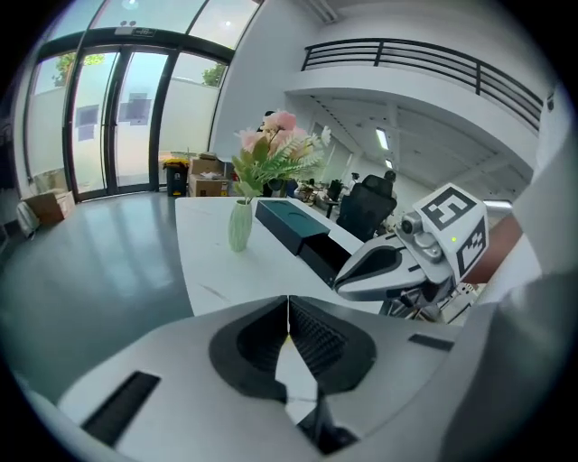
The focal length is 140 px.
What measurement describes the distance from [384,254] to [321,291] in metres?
0.186

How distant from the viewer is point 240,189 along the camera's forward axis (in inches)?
9.63

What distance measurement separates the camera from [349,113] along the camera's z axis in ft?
8.604

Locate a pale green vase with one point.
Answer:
(239, 226)

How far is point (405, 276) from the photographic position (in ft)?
0.380

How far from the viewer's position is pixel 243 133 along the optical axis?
19.9 cm

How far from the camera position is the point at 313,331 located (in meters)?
0.068

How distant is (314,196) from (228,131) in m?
3.314

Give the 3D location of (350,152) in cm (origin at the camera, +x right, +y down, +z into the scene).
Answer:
(239.1, -292.4, 452.6)

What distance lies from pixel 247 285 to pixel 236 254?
0.319 feet

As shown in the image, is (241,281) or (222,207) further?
(222,207)

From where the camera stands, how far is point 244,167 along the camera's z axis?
231 millimetres

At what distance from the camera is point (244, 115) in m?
2.038

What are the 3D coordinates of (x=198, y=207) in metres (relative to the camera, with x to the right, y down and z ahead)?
(-0.335, -0.081, 0.455)

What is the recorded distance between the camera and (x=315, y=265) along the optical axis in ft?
1.144

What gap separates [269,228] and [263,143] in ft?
0.953

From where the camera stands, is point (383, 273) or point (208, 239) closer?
point (383, 273)
